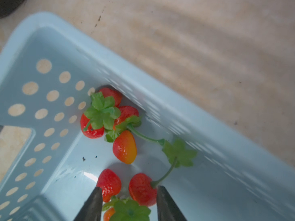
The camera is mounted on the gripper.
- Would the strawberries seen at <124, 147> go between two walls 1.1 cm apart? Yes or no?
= No
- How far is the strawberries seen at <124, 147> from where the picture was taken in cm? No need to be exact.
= 11
